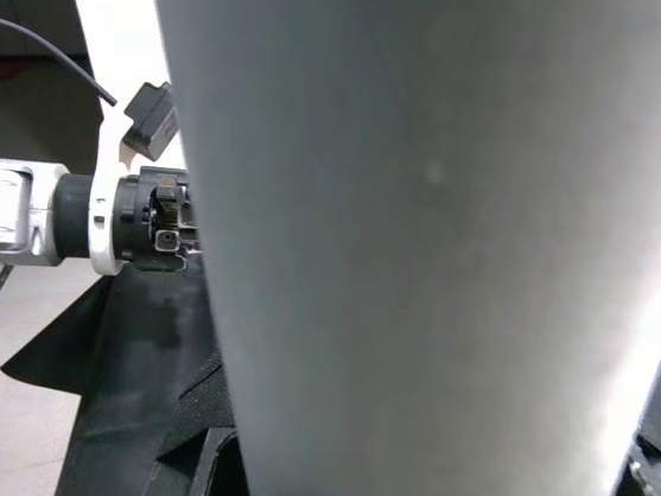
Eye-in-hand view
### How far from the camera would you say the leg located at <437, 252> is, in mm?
approximately 43 millimeters

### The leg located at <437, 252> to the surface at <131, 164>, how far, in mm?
approximately 269 millimeters

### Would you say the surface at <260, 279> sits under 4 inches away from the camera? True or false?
true

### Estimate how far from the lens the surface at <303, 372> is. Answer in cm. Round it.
approximately 5 centimeters

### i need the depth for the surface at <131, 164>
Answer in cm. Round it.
approximately 28 centimeters

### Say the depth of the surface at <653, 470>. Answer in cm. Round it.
approximately 6 centimeters

